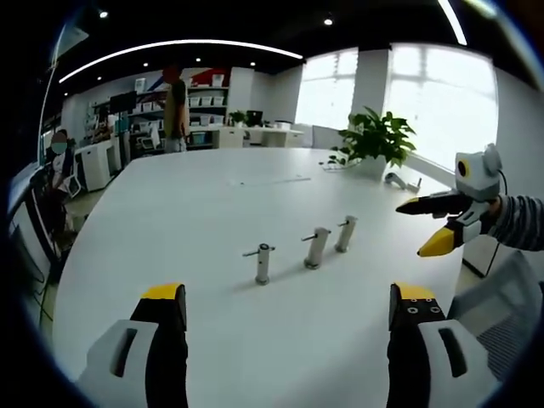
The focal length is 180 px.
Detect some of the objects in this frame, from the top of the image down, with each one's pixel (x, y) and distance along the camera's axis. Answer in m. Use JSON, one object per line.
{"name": "white storage bin", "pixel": [218, 79], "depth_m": 3.854}
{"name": "green potted plant", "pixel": [239, 117], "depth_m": 2.988}
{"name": "black monitor", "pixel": [254, 118], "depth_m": 3.423}
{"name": "white storage bin", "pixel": [204, 119], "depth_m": 4.120}
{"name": "white storage bin", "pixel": [218, 120], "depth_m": 4.311}
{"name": "white desk", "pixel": [272, 137], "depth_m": 3.663}
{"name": "green potted plant", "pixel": [371, 141], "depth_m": 0.741}
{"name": "white desk", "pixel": [287, 265], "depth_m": 0.265}

